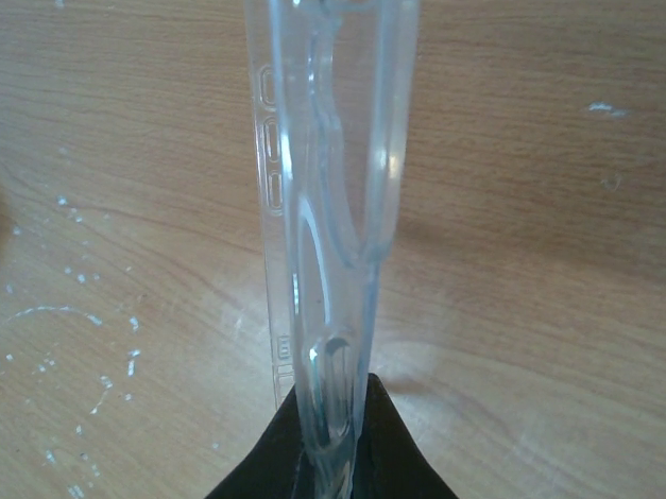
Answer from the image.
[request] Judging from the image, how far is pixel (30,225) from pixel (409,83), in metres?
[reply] Roughly 0.237 m.
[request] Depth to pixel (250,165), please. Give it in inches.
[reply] Roughly 6.3 in.
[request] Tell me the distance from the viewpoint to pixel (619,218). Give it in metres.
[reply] It's roughly 0.108 m from the lens.
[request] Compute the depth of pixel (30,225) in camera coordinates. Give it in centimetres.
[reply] Around 24.3 cm.
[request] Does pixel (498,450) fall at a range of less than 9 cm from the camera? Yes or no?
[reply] No.
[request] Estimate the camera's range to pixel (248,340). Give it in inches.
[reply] I'd say 7.1 in.
